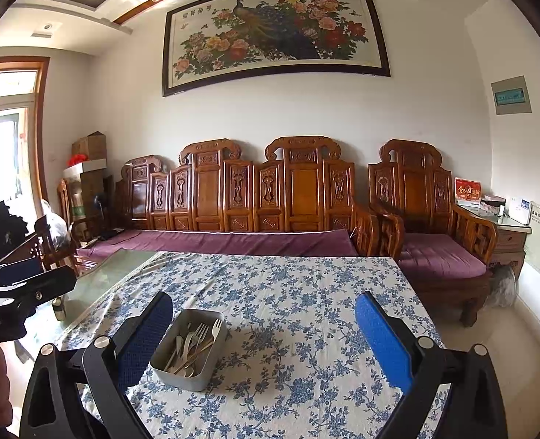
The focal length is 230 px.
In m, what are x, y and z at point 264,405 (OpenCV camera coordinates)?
(-0.007, 0.337, 0.309)

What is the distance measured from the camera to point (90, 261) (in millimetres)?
1302

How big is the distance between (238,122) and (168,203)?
0.854m

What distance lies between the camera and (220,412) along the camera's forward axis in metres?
0.290

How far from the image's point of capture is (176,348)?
17.11 inches

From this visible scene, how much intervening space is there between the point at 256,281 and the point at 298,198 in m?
0.886

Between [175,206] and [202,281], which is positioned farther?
[175,206]

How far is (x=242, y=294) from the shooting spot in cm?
67.4

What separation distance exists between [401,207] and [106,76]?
3119 mm

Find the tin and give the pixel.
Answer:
[188,373]

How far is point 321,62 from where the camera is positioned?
131.2 centimetres

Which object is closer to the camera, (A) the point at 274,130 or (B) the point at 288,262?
(B) the point at 288,262

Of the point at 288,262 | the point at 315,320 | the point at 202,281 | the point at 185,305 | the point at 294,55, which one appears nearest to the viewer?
the point at 315,320

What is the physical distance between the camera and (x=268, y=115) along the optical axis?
1.514 m

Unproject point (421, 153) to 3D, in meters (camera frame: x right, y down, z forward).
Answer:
(1.089, -0.485, 1.313)

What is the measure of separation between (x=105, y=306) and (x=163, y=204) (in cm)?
127.5

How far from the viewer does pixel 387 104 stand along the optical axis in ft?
4.332

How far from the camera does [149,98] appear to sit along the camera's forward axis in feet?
5.324
